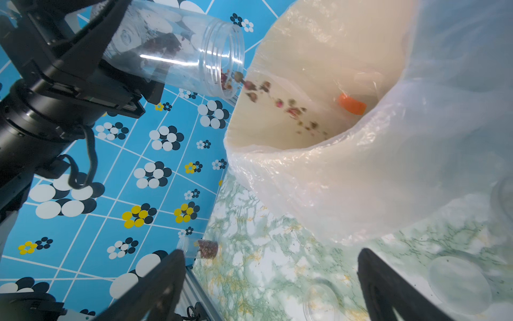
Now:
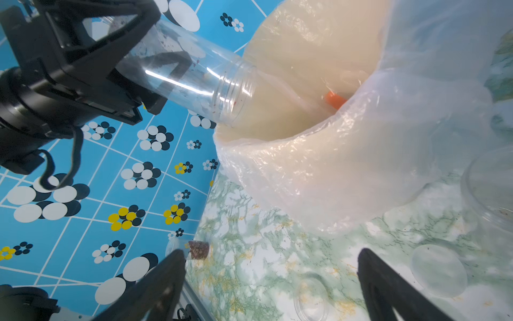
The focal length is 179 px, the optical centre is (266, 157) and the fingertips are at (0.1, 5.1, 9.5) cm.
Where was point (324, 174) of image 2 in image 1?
[340, 186]
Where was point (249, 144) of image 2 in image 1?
[261, 152]
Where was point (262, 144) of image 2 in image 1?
[275, 153]
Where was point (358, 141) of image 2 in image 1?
[380, 155]
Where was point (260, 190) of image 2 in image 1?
[271, 197]
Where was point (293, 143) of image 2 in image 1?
[308, 154]
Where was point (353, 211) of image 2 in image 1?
[370, 224]
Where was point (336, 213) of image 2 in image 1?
[351, 226]
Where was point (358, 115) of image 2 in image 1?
[380, 129]
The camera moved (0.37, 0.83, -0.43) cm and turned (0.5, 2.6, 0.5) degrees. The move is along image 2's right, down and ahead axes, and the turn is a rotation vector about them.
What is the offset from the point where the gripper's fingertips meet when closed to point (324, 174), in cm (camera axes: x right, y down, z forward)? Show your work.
Same point in image 1: (340, 186)
Lens distortion: small
Without the rotation = (340, 186) rotated by (-0.5, -2.6, -0.5) degrees = (331, 186)
Parallax in y = 186 - 174 = 12 px
Pixels from centre = 186 - 157 = 29 px
Depth = (focal length * move down - pixels from centre * move ahead) / parallax = (179 * 0.83 - 29 * (-0.43)) / 12 = (148.57 - (-12.47)) / 12 = 161.04 / 12 = 13.4 cm
Right of the camera = (x - centre x) * depth / focal length = (324 - 266) * 13.4 / 179 = 4.3 cm
Down from the camera = (y - centre y) * depth / focal length = (174 - 157) * 13.4 / 179 = 1.3 cm
Offset = (right, down, depth) - fingertips = (4.3, 1.3, 13.4) - (0.1, 5.1, 9.5) = (4.2, -3.8, 3.9) cm
Between the fingers? no
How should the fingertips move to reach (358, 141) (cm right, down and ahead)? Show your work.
Same point in image 1: (380, 155)
Lens distortion: small, but non-square pixels can throw off triangulation
Estimated depth ≈ 11.1 cm
Right of the camera = (x - centre x) * depth / focal length = (358 - 266) * 11.1 / 179 = 5.7 cm
Down from the camera = (y - centre y) * depth / focal length = (141 - 157) * 11.1 / 179 = -1.0 cm
Offset = (right, down, depth) - fingertips = (5.7, -1.0, 11.1) - (0.1, 5.1, 9.5) = (5.6, -6.1, 1.6) cm
Between the fingers? no
